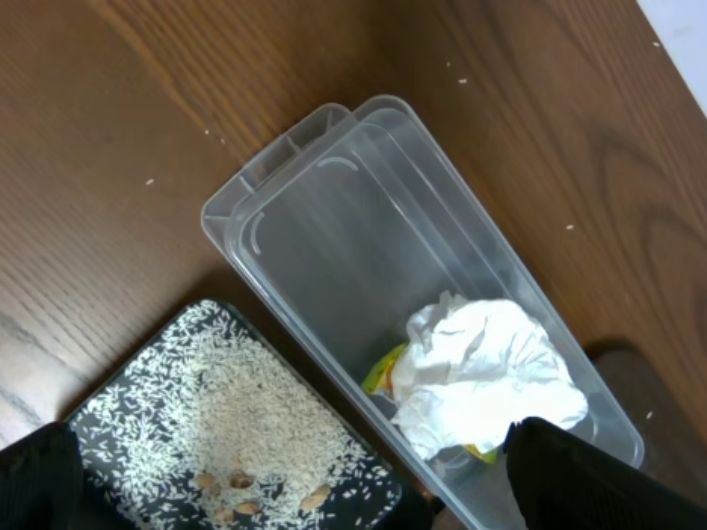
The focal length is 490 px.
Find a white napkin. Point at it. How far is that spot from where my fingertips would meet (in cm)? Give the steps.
Where the fingertips would meet: pixel (285, 446), depth ≈ 9.5 cm
White napkin: pixel (479, 375), depth ≈ 34.9 cm
Forward = object depth − fingertip depth = 34.9 − 9.5 = 25.4 cm
Right of the fingertips ≈ 13.6 cm
Down from the fingertips ≈ 3.9 cm
Distance = √(forward² + right² + down²) = √(25.4² + 13.6² + 3.9²) = 29.1 cm
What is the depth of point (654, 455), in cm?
47.9
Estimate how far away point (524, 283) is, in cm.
39.1
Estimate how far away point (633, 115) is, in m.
0.43
